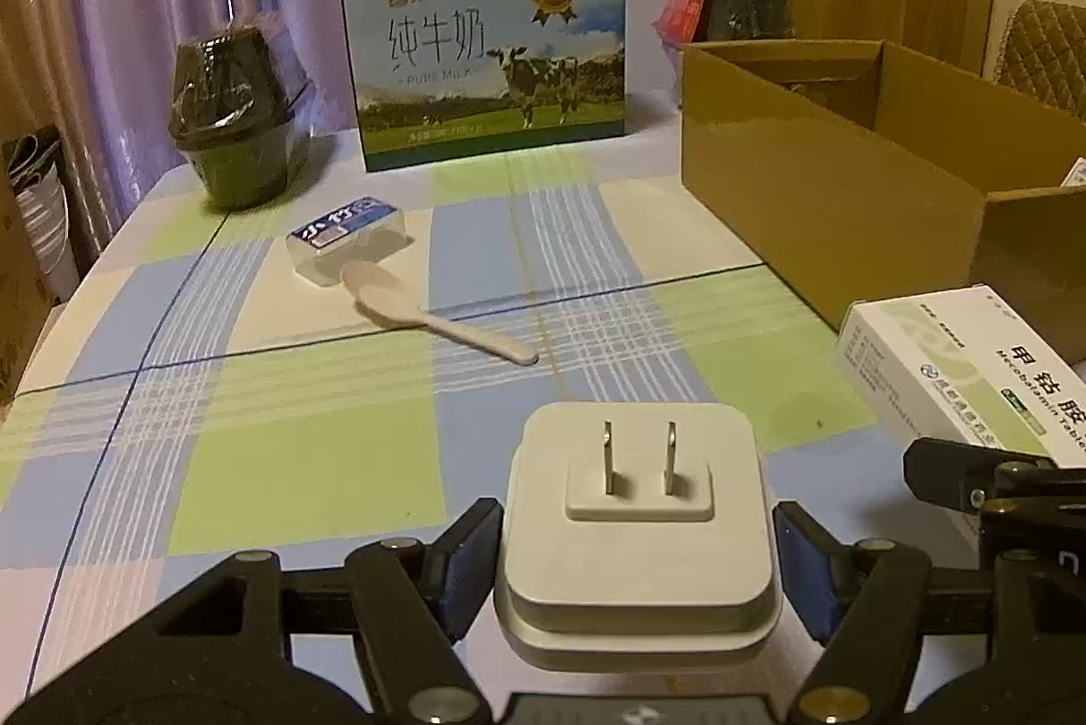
> If air were blown at the cardboard box @ [878, 171] from the outside inward toward the photo's middle, which way would the cardboard box @ [878, 171] be pushed, left or right?
left
> Would the cardboard box @ [878, 171] have to move rightward in the picture to reach its centre?
no
